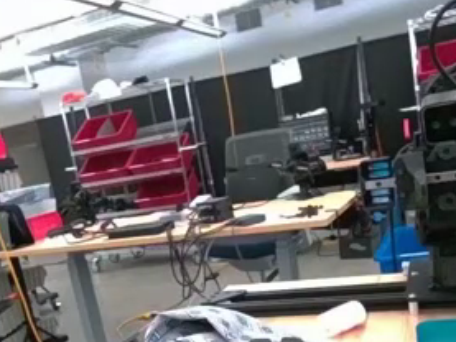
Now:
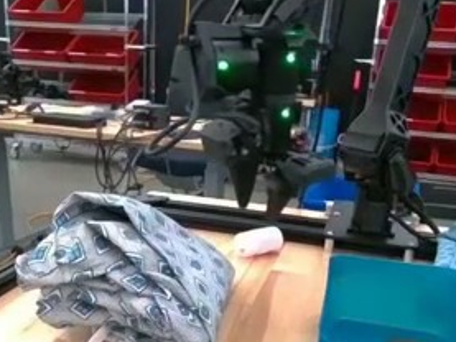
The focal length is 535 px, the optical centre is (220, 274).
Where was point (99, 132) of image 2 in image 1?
[169, 235]
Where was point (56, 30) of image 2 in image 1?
[116, 150]
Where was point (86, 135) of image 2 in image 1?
[158, 240]
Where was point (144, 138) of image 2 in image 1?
[212, 232]
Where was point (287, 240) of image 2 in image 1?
[370, 311]
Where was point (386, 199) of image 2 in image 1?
out of view
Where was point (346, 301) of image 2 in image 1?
out of view
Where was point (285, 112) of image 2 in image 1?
moved
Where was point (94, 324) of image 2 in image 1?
out of view
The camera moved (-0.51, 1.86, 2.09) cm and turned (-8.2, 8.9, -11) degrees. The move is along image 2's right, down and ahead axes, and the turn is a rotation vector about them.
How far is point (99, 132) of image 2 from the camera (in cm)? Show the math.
Match in image 1: (169, 235)
Lens distortion: small
Without the rotation = (169, 235) rotated by (8.2, -8.9, 11) degrees = (98, 137)
Shift in y = 137 - 132 = 5 px, too small to triangulate
Estimated depth: about 204.9 cm
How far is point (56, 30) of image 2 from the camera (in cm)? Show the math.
Match in image 1: (116, 150)
Lens distortion: small
Without the rotation = (116, 150) rotated by (8.2, -8.9, 11) degrees = (56, 31)
Shift in y = 31 - 30 = 1 px, too small to triangulate
Estimated depth: about 451.6 cm
